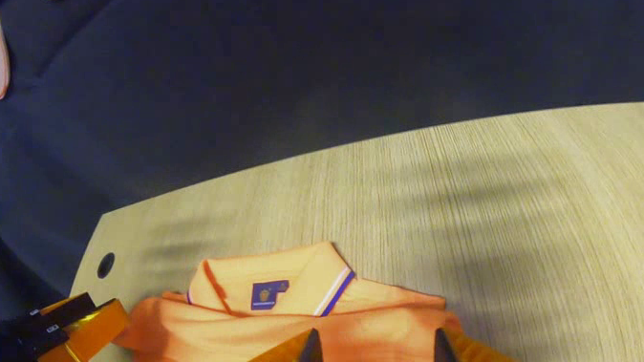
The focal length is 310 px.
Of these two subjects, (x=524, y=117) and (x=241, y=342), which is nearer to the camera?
(x=241, y=342)

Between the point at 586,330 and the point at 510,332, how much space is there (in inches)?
2.30

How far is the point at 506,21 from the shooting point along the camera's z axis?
19.3cm

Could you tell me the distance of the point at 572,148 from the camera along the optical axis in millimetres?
236

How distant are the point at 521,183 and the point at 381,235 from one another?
140mm

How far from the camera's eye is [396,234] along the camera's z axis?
0.25 meters

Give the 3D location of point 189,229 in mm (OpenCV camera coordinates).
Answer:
(-179, 69, 380)

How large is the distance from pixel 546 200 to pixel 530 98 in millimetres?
140

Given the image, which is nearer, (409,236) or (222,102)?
(409,236)

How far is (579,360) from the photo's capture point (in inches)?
4.42

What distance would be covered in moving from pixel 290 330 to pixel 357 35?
277mm

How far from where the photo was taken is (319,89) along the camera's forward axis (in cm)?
29.3

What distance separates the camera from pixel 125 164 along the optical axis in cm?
42.1

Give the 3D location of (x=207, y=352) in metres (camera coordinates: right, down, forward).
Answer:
(-0.113, 0.172, 0.226)

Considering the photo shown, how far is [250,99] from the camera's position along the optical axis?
0.31 m

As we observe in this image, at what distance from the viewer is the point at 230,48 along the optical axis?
251 mm

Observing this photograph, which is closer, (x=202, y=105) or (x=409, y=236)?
(x=409, y=236)

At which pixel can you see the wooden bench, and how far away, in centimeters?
[568, 239], 17.9 centimeters
